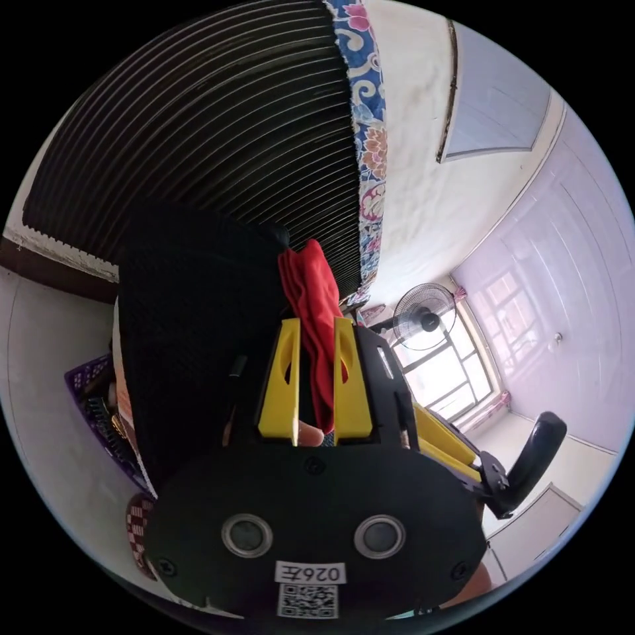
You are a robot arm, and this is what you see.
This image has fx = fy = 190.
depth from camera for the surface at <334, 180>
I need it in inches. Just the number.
18.2
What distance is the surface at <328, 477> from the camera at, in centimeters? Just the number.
4.3
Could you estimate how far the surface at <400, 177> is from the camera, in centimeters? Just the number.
75.9
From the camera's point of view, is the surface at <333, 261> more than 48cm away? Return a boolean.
true
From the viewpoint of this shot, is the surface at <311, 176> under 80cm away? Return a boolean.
true
